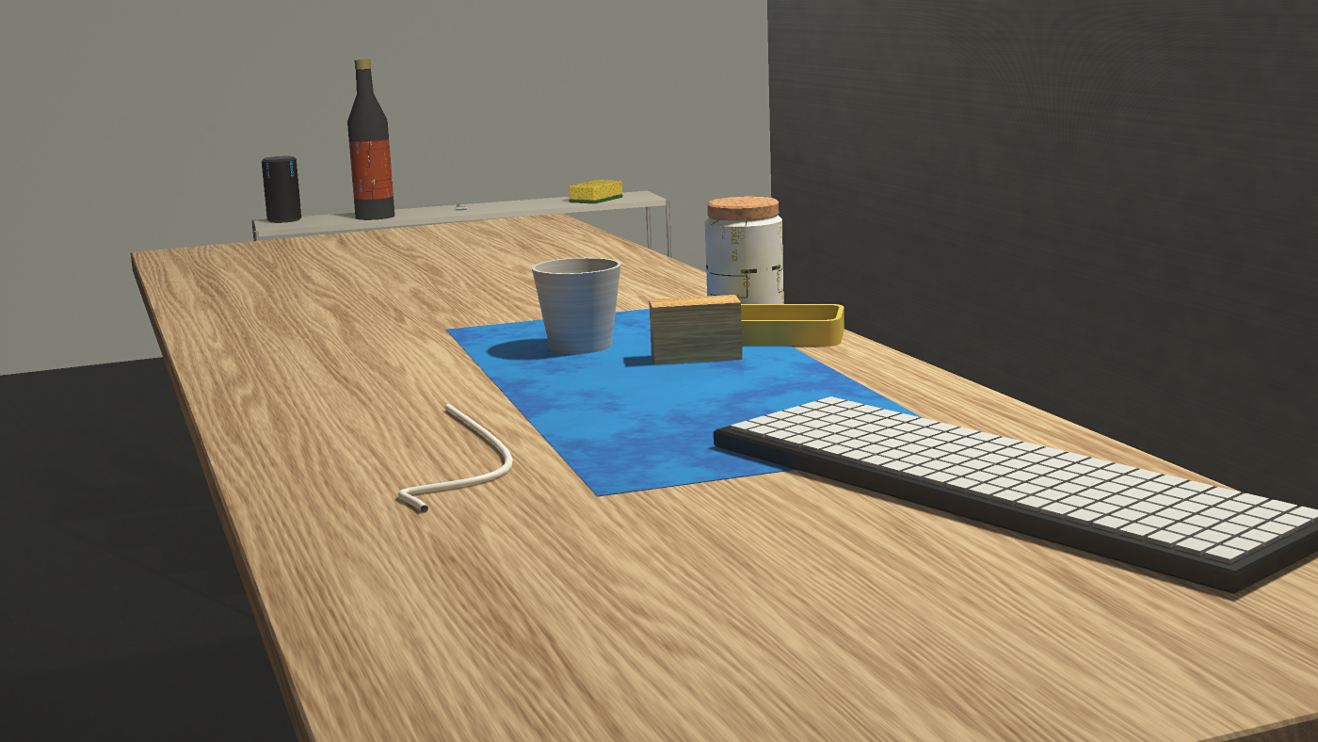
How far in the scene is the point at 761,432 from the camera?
119.7 centimetres

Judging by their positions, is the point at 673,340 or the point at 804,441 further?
the point at 673,340

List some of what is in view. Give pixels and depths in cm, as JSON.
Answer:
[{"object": "keyboard", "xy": [1038, 491], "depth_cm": 104.2}, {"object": "tray", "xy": [792, 324], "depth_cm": 153.7}]

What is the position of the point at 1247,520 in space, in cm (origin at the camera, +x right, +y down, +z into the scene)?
(35.8, 9.1, 97.3)

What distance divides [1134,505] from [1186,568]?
3.48 inches

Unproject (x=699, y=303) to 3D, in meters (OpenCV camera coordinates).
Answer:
(0.037, -0.062, 1.484)

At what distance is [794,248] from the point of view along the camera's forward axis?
2548 mm

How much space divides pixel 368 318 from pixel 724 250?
408 mm

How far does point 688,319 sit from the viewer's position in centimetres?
148.1

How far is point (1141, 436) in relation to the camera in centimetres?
176.3

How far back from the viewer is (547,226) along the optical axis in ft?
7.69

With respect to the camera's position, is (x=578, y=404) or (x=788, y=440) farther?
(x=578, y=404)

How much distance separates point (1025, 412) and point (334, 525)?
557 millimetres

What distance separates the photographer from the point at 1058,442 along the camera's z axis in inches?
47.44

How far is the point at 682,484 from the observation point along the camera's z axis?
1.14 meters

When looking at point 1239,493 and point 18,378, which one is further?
point 18,378

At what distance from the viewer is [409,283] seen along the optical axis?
194.0 centimetres

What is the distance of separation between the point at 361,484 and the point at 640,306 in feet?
2.09
